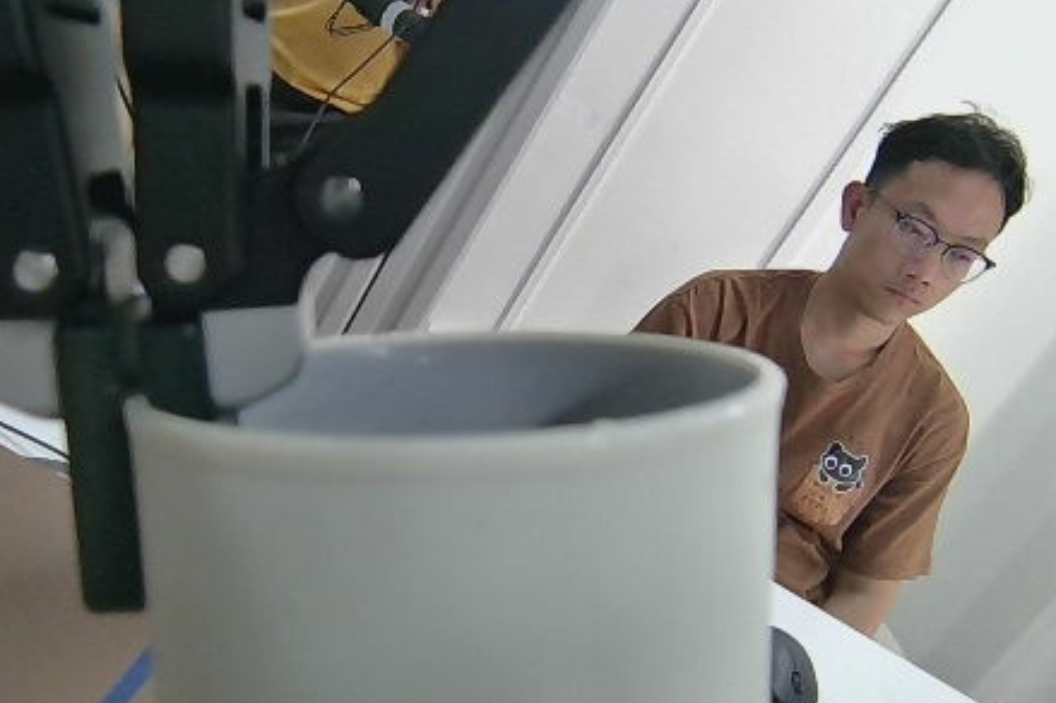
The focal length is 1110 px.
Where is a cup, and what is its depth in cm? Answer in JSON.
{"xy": [458, 581], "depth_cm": 10.8}
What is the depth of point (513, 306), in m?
2.52
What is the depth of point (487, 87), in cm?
12.2
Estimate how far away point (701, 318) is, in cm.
152.0
